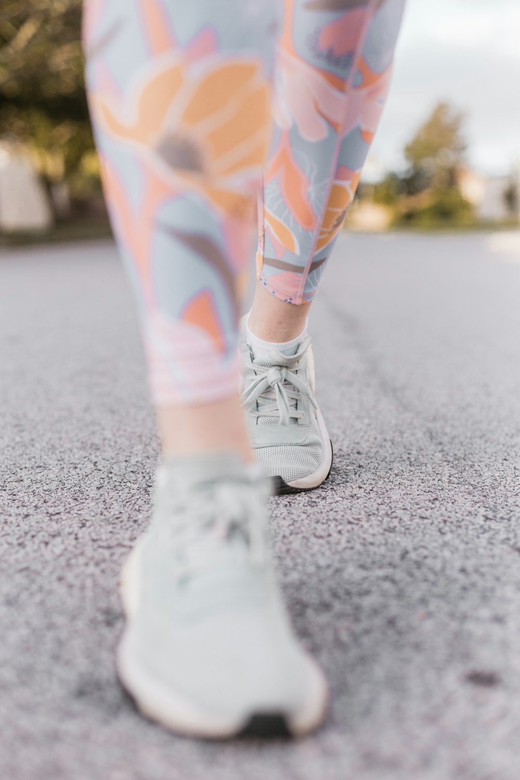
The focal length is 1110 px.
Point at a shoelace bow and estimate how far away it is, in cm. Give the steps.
Pixel: (213, 527)
Endpoints: (165, 544), (254, 511)
Size in the image = √((254 − 165)² + (544 − 511)²) = 95 px
True size ≈ 6.1 cm
Depth = focal length × true size ÷ size in the image = 1110 × 6.1 ÷ 95 = 71.3 cm
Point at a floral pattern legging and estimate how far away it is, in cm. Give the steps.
Pixel: (224, 153)
Endpoints: (165, 402), (270, 0)
Size in the image = √((270 − 165)² + (402 − 0)²) = 415 px
True size ≈ 26.7 cm
Depth = focal length × true size ÷ size in the image = 1110 × 26.7 ÷ 415 = 71.4 cm
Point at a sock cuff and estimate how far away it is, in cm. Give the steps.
Pixel: (271, 346)
Endpoints: (246, 340), (300, 343)
Size in the image = √((300 − 246)² + (343 − 340)²) = 54 px
True size ≈ 5.2 cm
Depth = focal length × true size ÷ size in the image = 1110 × 5.2 ÷ 54 = 106.9 cm
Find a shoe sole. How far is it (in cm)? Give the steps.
Pixel: (190, 711)
Endpoints: (119, 644), (301, 736)
Size in the image = √((301 − 119)² + (736 − 644)²) = 204 px
True size ≈ 12.4 cm
Depth = focal length × true size ÷ size in the image = 1110 × 12.4 ÷ 204 = 67.5 cm
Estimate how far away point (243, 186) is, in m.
0.72
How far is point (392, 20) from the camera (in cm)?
93.5
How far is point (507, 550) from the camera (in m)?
0.90
